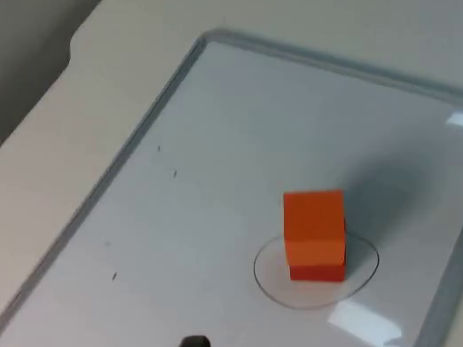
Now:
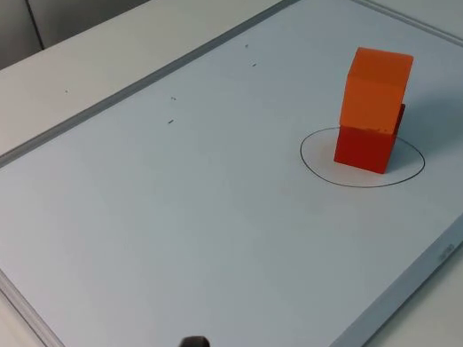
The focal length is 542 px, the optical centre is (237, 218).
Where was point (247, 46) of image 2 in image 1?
[162, 146]
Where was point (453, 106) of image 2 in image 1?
[387, 172]
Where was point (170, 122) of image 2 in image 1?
[113, 277]
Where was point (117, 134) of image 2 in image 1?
[66, 309]
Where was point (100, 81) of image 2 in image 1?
[25, 236]
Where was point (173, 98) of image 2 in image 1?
[108, 243]
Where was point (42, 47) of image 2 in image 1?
out of view
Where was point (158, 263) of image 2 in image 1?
out of view
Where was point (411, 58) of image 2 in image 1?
[340, 191]
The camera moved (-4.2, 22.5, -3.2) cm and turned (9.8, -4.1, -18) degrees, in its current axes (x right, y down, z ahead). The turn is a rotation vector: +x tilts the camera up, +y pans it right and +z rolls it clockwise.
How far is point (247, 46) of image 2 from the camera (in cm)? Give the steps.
Same point in image 1: (162, 146)
Lens distortion: small
With the camera's turn undone = (162, 146) rotated by (-9.8, 4.1, 18) degrees = (212, 225)
Parallax in y = 225 − 46 = 179 px
Pixels from centre = 225 − 218 = 7 px
Depth = (focal length × move down − pixels from centre × move ahead) ÷ parallax = (542 × 22.5 − 7 × (-3.2)) ÷ 179 = (12195 − (-22.4)) ÷ 179 = 12217.4 ÷ 179 = 68.3 cm
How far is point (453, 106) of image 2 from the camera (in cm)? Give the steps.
Same point in image 1: (387, 172)
Lens distortion: small
With the camera's turn undone = (387, 172) rotated by (-9.8, 4.1, 18) degrees = (423, 320)
Parallax in y = 320 − 106 = 214 px
Pixels from centre = 320 − 218 = 102 px
Depth = (focal length × move down − pixels from centre × move ahead) ÷ parallax = (542 × 22.5 − 102 × (-3.2)) ÷ 214 = (12195 − (-326.4)) ÷ 214 = 12521.4 ÷ 214 = 58.5 cm
